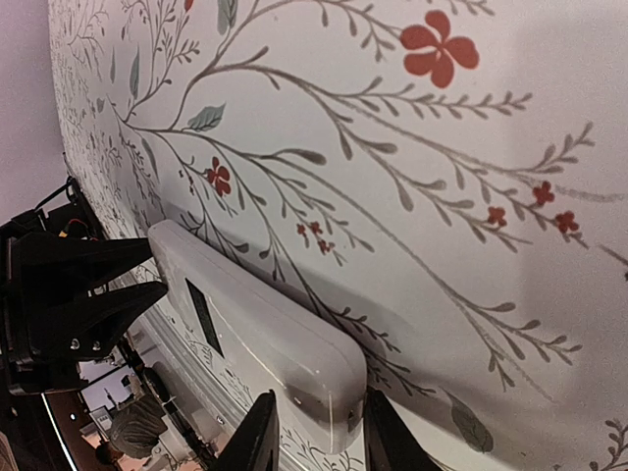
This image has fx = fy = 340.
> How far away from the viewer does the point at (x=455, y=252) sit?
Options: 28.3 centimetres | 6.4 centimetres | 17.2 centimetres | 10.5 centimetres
6.4 centimetres
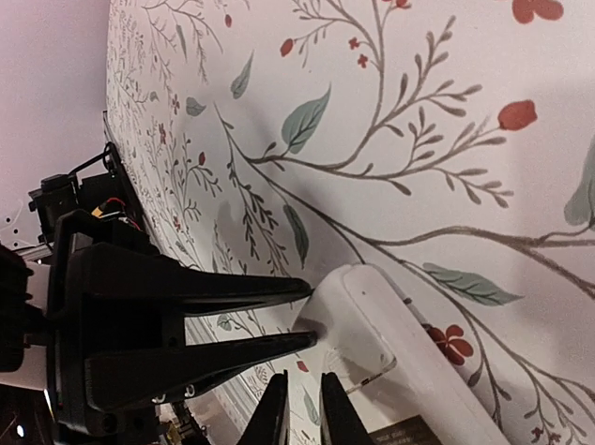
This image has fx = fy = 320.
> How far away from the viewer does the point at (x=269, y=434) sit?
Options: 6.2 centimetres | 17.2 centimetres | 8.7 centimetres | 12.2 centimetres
6.2 centimetres
